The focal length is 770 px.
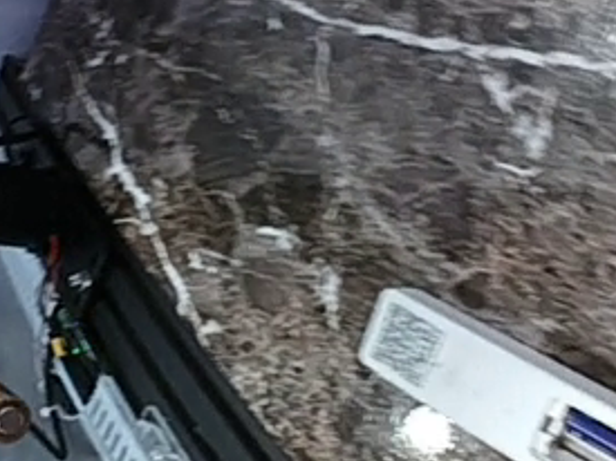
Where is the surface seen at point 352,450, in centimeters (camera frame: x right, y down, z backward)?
(2.1, 10.1, -34.3)

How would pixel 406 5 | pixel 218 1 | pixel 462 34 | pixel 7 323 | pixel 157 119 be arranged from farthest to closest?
pixel 7 323 → pixel 157 119 → pixel 218 1 → pixel 406 5 → pixel 462 34

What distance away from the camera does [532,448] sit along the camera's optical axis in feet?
0.85

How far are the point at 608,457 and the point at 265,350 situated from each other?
0.20 meters

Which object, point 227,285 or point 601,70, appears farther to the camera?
point 227,285

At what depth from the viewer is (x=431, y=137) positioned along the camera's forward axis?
329 millimetres

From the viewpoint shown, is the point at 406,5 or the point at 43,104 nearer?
the point at 406,5

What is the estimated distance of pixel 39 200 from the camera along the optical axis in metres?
0.54

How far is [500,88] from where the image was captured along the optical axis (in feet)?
1.00

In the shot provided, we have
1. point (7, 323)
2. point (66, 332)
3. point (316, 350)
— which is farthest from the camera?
point (7, 323)

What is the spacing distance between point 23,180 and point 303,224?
9.93 inches

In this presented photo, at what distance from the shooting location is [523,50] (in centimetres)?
29.8

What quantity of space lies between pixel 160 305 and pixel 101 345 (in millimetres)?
73

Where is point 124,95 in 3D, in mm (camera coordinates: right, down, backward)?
(-128, -93, -517)

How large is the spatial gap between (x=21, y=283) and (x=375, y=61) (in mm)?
380

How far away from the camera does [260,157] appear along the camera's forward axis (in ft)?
1.34

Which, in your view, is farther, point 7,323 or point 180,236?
point 7,323

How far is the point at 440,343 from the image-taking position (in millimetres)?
291

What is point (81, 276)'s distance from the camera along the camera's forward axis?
1.670ft

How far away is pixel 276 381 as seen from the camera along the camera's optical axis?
38.3cm

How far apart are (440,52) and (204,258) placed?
18.3cm

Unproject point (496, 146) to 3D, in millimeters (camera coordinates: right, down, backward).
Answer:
(77, -33, -305)

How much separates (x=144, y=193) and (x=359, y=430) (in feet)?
0.74
